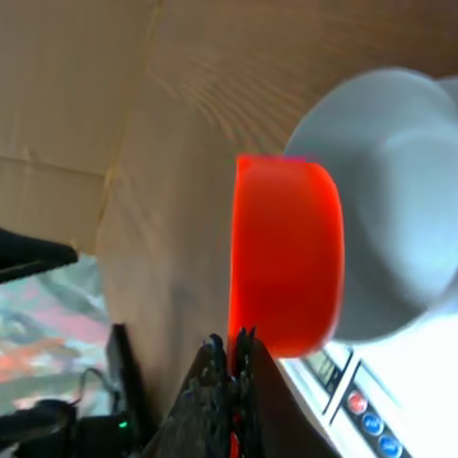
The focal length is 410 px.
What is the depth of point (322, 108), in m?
0.208
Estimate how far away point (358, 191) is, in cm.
23.2
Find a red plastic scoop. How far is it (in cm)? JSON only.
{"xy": [288, 215], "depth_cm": 10.9}
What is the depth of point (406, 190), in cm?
20.3
